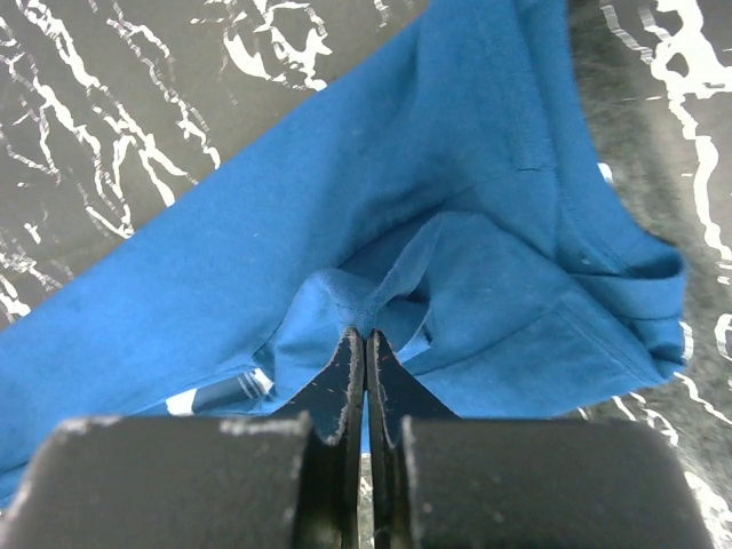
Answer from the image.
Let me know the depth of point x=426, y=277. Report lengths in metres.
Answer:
0.251 metres.
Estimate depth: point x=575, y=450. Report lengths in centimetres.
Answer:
3.3 centimetres.
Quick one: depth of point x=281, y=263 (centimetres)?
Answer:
27.8 centimetres.
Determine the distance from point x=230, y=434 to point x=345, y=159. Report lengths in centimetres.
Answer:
22.1 centimetres.
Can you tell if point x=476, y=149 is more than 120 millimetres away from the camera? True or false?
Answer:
True.
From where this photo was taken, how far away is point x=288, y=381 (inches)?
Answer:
11.2 inches.
